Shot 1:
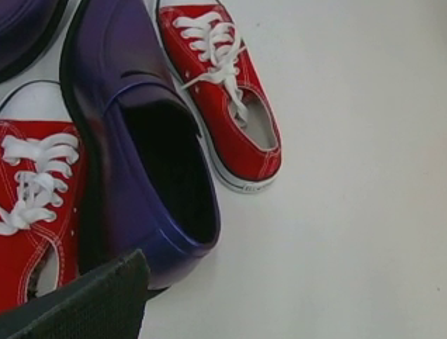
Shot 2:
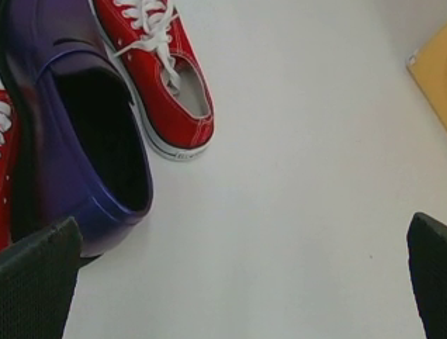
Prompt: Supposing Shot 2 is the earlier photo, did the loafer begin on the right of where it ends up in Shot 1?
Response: no

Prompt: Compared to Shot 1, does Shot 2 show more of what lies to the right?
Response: yes

